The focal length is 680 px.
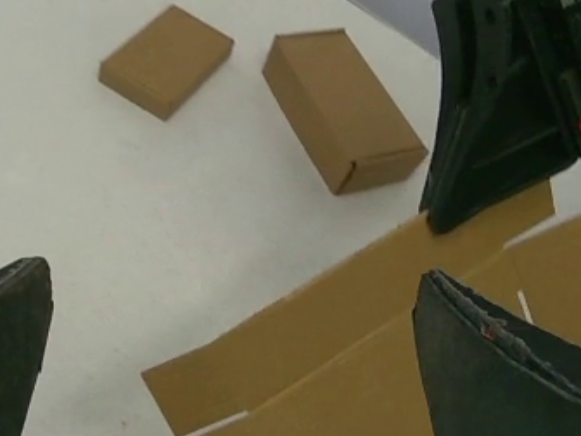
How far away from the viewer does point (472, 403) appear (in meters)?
0.11

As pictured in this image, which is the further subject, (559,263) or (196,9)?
(196,9)

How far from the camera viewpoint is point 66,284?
0.54m

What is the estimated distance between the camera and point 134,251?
1.893 ft

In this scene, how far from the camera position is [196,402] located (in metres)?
0.34

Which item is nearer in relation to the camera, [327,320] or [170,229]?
[327,320]

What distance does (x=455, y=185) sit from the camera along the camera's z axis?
353 mm

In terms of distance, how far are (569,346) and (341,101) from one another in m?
0.60

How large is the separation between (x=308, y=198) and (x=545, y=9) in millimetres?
371

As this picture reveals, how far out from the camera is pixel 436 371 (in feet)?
0.43

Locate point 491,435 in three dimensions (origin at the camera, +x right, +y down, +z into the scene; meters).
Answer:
(0.029, 0.032, 0.101)

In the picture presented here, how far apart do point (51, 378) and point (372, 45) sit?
56.0 centimetres

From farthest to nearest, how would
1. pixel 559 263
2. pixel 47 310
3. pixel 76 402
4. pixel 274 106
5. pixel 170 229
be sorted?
pixel 274 106
pixel 170 229
pixel 76 402
pixel 559 263
pixel 47 310

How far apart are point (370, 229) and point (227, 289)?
16.8cm

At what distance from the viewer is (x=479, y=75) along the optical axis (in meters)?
0.34

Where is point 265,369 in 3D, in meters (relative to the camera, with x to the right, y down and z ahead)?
(-0.013, 0.076, 0.344)

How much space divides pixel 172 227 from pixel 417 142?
0.26 m

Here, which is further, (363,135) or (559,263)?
(363,135)

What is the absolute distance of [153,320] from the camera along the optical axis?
0.55 metres

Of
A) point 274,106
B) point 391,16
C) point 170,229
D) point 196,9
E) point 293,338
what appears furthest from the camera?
point 391,16

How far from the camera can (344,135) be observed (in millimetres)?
662

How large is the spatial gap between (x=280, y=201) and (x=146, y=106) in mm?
163

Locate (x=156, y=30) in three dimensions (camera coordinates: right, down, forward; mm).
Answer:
(-141, -197, 703)
